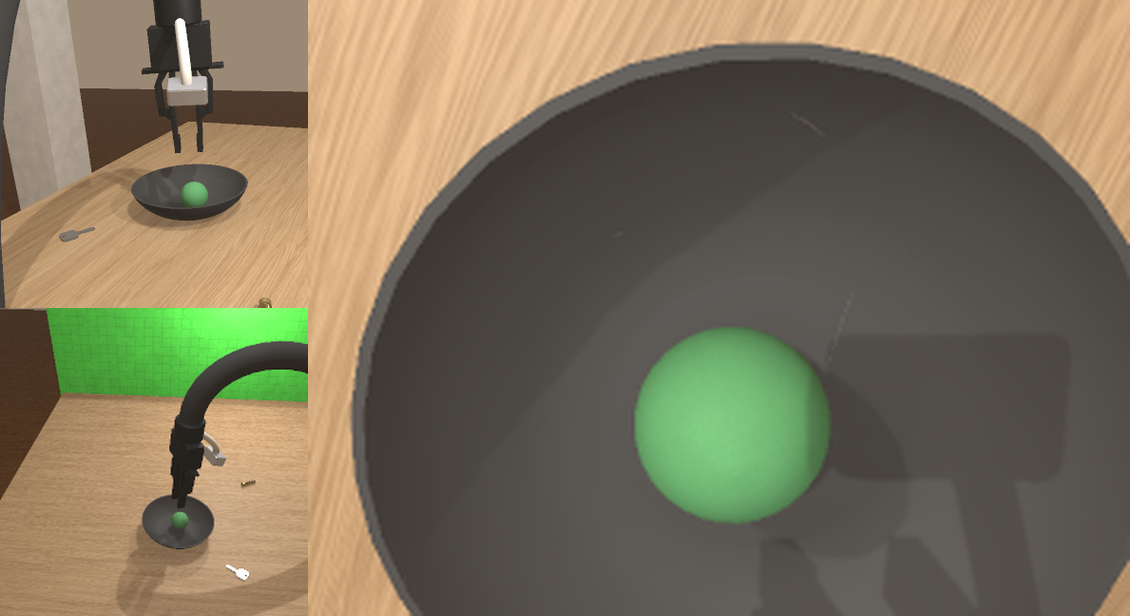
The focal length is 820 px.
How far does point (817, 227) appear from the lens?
0.19m

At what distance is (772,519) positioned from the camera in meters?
0.21

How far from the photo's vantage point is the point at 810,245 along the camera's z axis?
188 millimetres

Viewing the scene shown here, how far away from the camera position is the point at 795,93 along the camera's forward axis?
15.4cm

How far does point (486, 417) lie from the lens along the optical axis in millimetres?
188

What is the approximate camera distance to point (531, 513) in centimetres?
19.9
